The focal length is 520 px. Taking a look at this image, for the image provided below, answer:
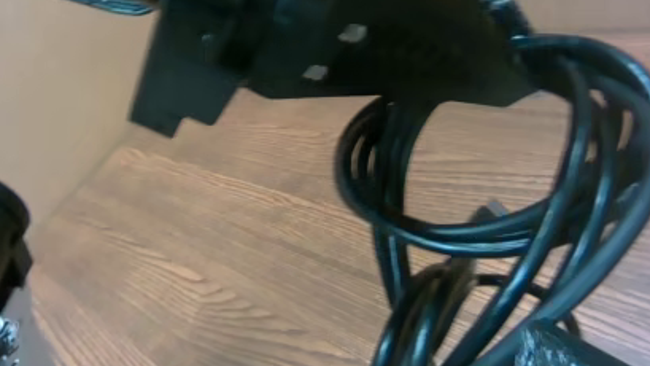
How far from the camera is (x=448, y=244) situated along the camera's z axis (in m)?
0.138

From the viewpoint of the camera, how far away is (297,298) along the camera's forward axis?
2.018ft

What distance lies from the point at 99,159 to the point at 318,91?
1.006m

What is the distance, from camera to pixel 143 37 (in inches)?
41.79

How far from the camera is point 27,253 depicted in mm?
302

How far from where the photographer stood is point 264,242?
2.284 ft

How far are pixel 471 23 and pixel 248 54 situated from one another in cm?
5.9

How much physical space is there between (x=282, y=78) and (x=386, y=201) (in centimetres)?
4.8

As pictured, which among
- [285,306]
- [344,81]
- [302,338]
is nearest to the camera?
[344,81]

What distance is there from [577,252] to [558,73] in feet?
0.206

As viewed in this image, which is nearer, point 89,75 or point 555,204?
point 555,204

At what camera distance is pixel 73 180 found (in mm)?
1007

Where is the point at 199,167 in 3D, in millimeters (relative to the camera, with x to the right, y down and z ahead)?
(-219, -26, 877)

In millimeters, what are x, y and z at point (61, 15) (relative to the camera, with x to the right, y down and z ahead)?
(-502, -319, 916)

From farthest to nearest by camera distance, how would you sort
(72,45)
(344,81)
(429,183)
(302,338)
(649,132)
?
(72,45) > (429,183) > (302,338) > (344,81) > (649,132)

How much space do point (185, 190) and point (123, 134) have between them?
0.323 m

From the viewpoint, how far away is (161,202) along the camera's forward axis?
0.852 metres

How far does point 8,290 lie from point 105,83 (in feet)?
2.701

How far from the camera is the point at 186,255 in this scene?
2.419ft

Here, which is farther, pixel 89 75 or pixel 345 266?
pixel 89 75

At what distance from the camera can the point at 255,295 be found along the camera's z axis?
2.108ft

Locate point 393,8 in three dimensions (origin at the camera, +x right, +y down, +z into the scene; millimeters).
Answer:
(16, -41, 120)
